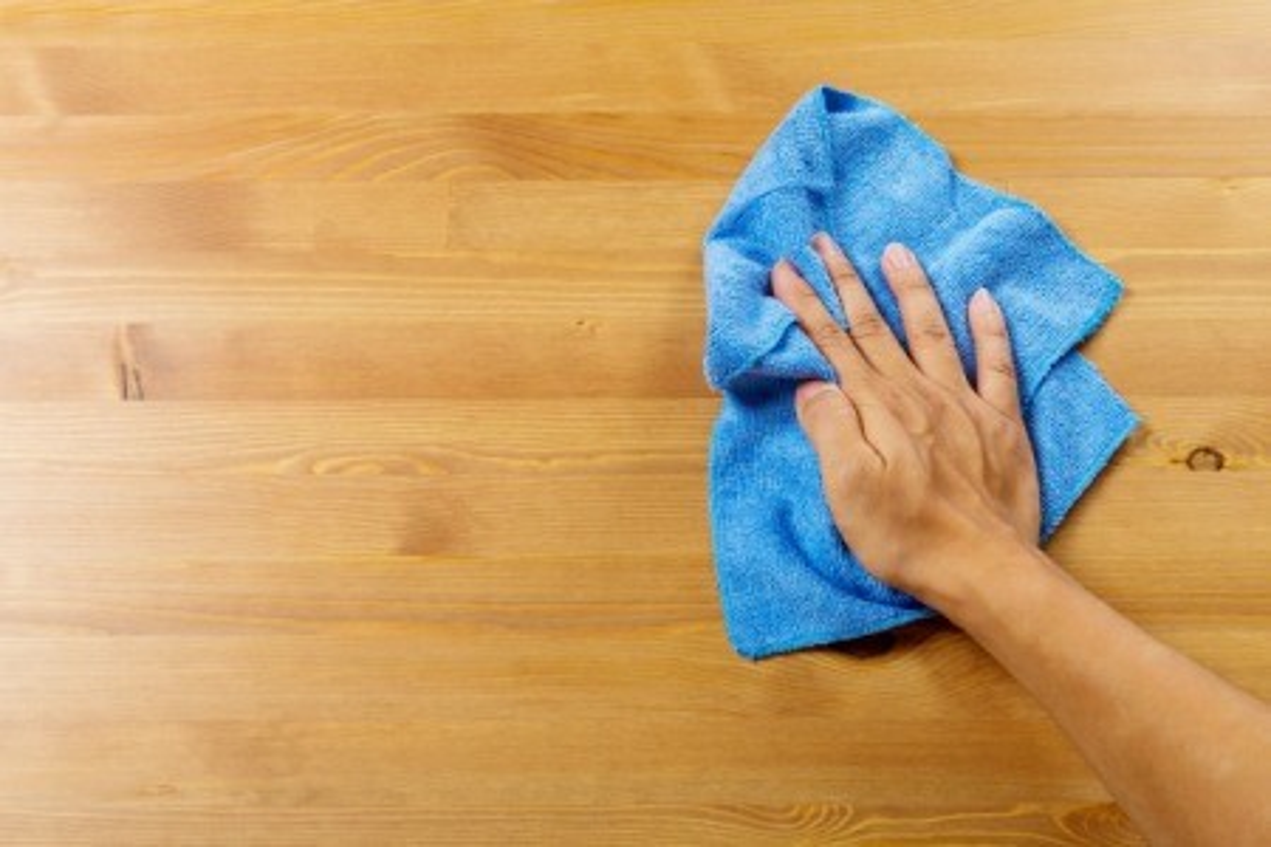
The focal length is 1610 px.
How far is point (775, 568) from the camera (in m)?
0.74
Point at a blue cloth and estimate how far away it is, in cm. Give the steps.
Position in the image: (769, 348)
Edge pixels: (769, 653), (939, 145)
Size in pixels = √((939 - 769)² + (653 - 145)²) = 536 px
Real size ≈ 25.5 cm
Distance from the camera = focal length · real size / size in pixels = 1610 · 25.5 / 536 = 76.6 cm
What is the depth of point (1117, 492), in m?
0.76
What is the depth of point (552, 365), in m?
0.78
